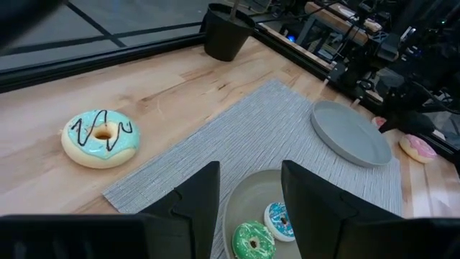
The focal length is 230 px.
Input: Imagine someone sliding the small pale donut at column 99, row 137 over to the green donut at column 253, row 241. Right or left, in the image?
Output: right
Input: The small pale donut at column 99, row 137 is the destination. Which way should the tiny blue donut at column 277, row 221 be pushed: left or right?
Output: left
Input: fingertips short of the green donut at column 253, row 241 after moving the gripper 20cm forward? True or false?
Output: false
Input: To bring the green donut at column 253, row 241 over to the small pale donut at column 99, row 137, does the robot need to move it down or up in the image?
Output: up
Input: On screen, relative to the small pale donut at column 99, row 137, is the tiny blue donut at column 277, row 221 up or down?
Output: down
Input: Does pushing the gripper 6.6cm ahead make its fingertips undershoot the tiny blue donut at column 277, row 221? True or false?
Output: true
